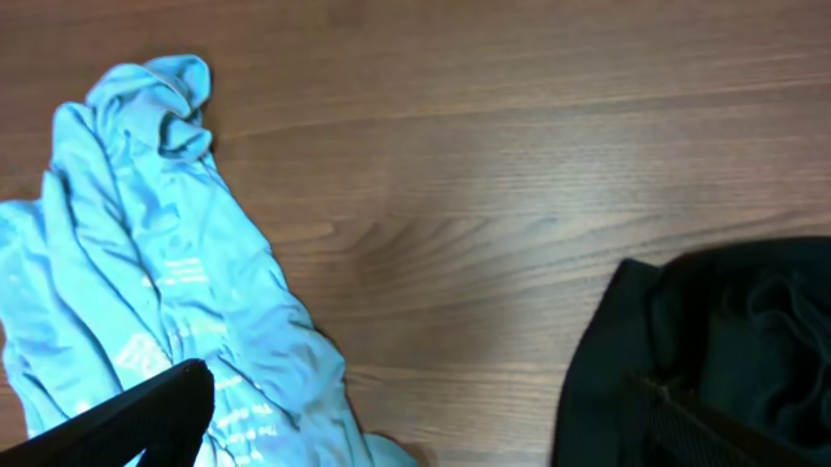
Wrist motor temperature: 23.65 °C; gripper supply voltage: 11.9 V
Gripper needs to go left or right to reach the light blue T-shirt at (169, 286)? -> left
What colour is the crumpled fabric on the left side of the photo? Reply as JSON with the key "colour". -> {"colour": "light blue"}
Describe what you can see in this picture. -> A crumpled light blue garment with white markings and a black piece of fabric lie on a brown wooden surface, with dark gripper fingers at the bottom edge.
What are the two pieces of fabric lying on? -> A wooden surface
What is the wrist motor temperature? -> 23.65 °C
